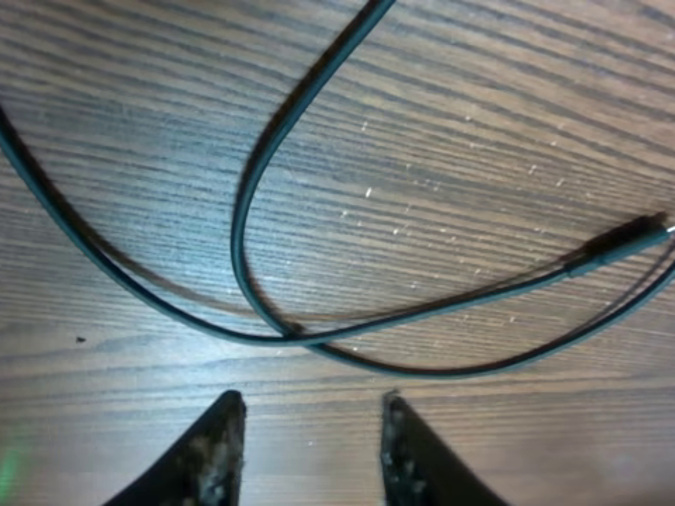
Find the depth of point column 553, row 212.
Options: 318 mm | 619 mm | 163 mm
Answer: 163 mm
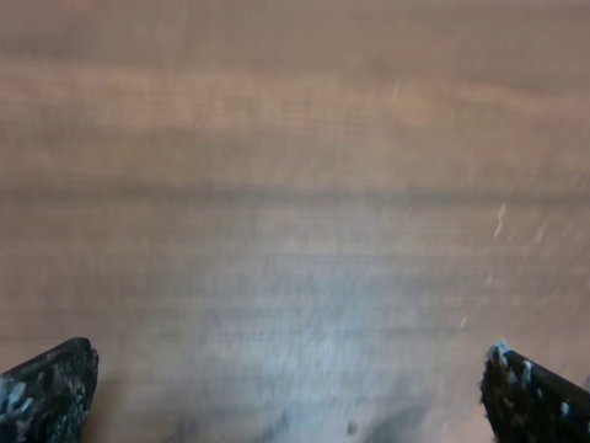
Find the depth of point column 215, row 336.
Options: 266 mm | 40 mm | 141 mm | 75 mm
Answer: 141 mm
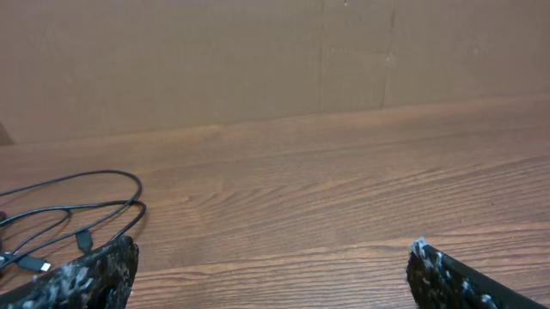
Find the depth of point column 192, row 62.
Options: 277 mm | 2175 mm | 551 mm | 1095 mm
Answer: 551 mm
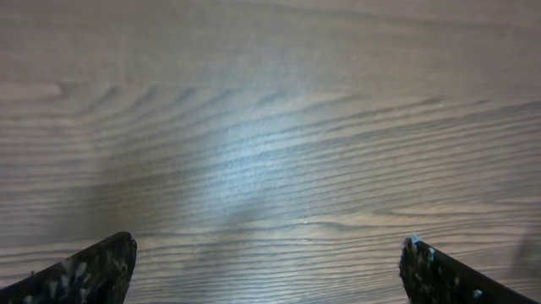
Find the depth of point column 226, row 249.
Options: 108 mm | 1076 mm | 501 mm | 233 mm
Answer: 233 mm
